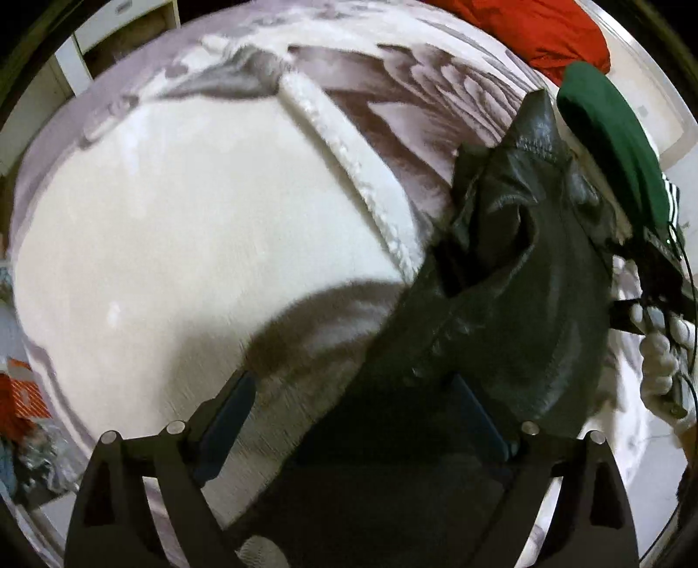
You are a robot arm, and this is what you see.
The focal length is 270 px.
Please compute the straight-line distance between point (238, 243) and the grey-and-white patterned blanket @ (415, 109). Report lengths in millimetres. 224
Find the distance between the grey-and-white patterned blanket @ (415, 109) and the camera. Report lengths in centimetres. 22.7
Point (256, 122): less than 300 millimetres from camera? yes
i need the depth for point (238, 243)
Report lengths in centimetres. 16.8
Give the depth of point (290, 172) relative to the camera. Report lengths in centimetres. 18.6
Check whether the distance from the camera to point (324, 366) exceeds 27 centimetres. no
